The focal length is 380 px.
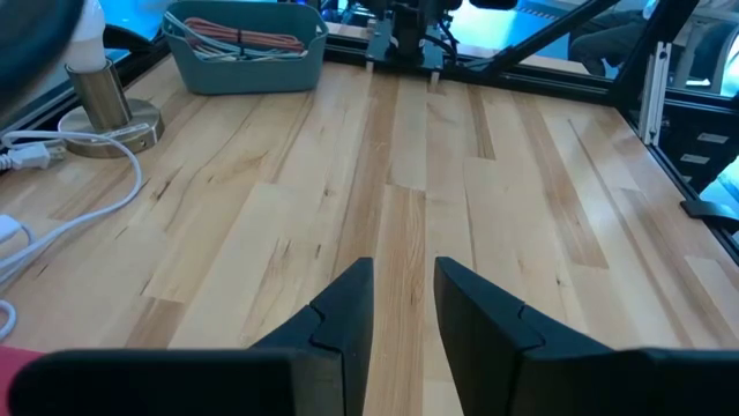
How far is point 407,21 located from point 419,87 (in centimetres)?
12.4

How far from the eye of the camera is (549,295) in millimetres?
358

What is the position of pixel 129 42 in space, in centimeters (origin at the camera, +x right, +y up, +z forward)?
(-37.4, 26.1, 57.0)

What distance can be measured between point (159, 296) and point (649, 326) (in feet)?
1.443

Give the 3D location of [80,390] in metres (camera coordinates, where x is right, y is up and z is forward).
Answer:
(-0.028, -0.017, 0.036)

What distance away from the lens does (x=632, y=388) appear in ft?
0.122

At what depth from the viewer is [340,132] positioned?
1.833 ft

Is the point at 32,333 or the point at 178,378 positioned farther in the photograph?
the point at 32,333

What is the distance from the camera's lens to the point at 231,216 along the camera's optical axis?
0.390 m

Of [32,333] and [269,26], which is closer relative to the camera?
[32,333]

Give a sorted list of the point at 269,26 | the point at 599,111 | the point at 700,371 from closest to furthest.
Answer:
the point at 700,371, the point at 269,26, the point at 599,111

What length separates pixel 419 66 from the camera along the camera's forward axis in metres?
0.676

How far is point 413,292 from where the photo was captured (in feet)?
1.138

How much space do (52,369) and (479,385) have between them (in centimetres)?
7.0

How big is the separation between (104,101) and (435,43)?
0.544m

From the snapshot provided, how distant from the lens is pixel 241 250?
1.166 ft

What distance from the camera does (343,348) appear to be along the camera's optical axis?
60 millimetres

